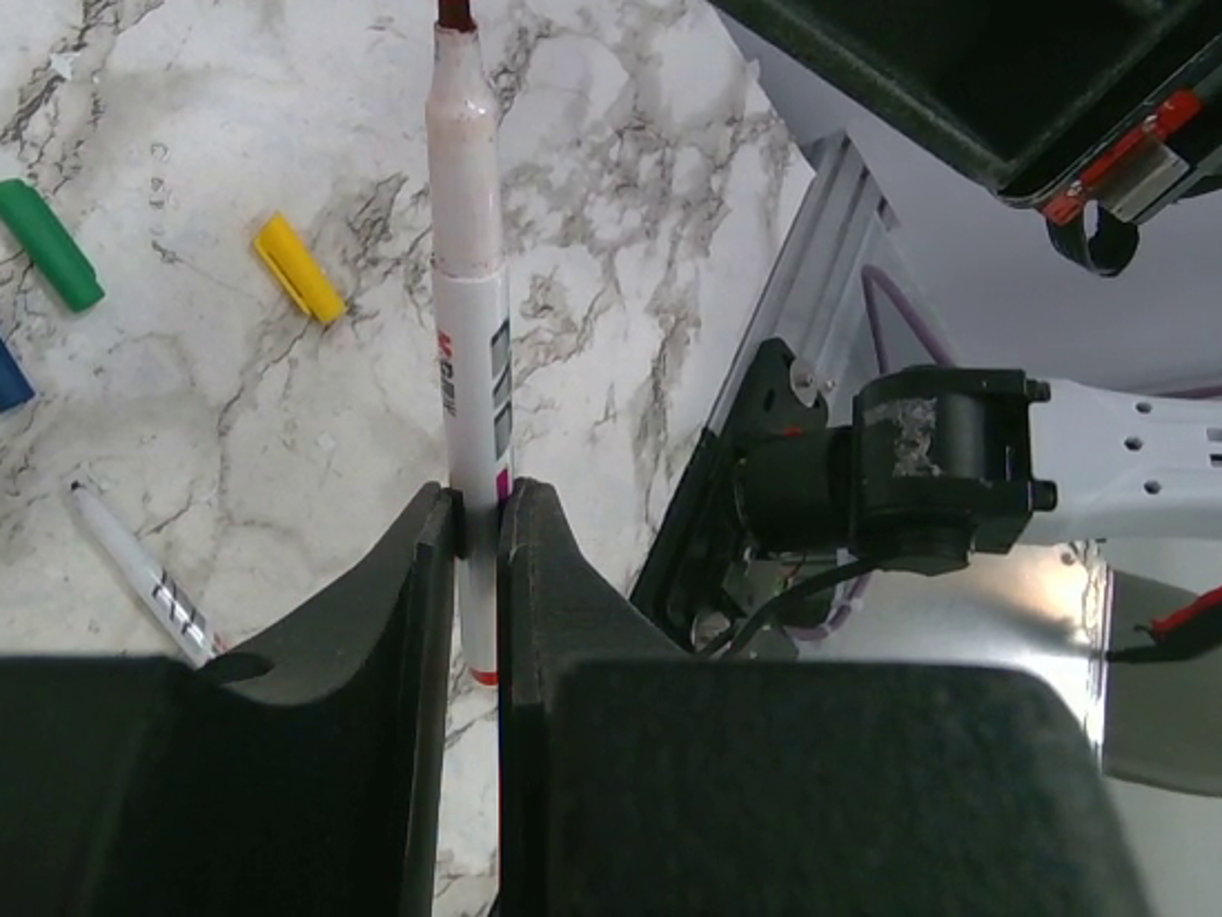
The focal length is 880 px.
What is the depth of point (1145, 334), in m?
0.637
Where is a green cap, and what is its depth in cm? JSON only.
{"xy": [14, 199], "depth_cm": 24.9}
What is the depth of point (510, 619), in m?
0.090
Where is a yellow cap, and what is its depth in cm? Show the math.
Pixel: (281, 250)
Endpoints: (265, 228), (333, 322)
Size in pixels = √((333 − 265)² + (322 − 228)²) = 116 px
True size ≈ 4.0 cm
Depth = focal length × true size / size in pixels = 880 × 4.0 / 116 = 30.3 cm
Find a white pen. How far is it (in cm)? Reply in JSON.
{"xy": [468, 261], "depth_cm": 10.5}
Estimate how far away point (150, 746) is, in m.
0.031
